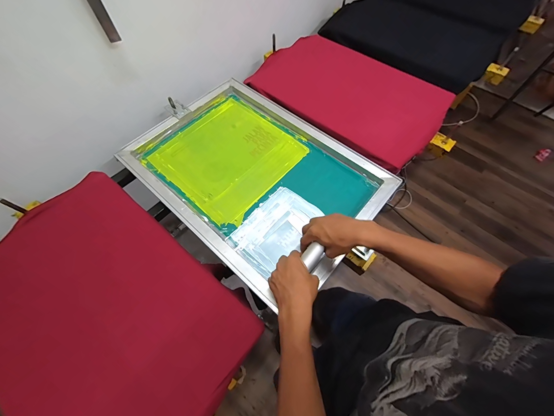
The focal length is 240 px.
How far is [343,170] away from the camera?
68.4 centimetres

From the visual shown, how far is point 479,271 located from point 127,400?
0.65 metres

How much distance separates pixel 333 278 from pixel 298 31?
128.4 centimetres

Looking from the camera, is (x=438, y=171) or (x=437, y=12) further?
(x=438, y=171)

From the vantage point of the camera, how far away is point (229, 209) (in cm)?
62.5

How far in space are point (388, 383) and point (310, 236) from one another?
9.43 inches

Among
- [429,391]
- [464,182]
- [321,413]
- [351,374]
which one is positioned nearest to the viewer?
[429,391]

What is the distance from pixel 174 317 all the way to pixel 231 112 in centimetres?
63.0

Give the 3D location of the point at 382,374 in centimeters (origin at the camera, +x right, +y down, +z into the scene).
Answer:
(13.4, 21.1, 30.1)

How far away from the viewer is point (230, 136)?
0.75 m

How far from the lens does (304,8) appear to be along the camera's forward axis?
1070 mm

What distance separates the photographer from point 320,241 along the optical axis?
0.44 meters

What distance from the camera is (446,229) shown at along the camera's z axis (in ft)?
5.04

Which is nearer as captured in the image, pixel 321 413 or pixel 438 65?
pixel 321 413

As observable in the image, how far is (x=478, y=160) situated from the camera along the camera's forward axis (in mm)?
1778

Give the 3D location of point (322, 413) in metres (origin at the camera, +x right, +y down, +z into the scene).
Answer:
(0.059, 0.266, 0.308)

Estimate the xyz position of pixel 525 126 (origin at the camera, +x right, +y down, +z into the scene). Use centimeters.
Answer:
(210.7, -69.4, 201.2)

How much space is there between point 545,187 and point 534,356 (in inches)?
91.18

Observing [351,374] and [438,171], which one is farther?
[438,171]

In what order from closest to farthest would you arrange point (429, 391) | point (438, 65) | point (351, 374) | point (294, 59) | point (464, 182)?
point (429, 391)
point (351, 374)
point (294, 59)
point (438, 65)
point (464, 182)

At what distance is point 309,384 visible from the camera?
0.31 meters

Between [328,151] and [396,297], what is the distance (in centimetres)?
102.0

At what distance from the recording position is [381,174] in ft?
2.13
